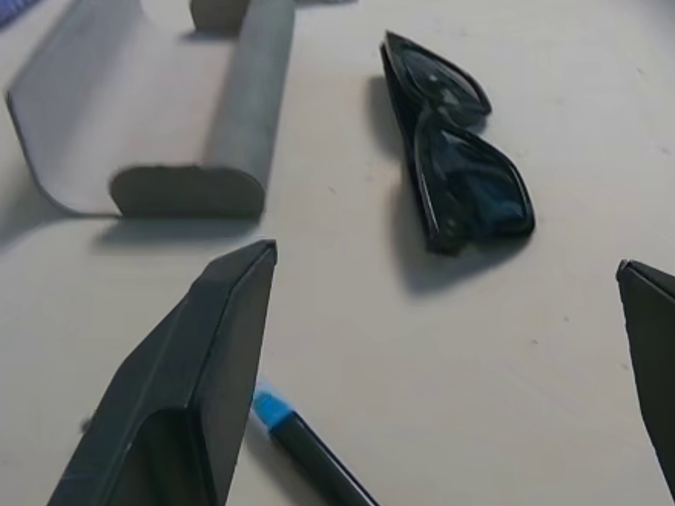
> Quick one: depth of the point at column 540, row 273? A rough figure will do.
24 centimetres
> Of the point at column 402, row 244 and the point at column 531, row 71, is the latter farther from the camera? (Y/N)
Y
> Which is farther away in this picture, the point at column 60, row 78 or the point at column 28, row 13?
The point at column 28, row 13
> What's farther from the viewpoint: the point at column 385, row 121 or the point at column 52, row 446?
The point at column 385, row 121
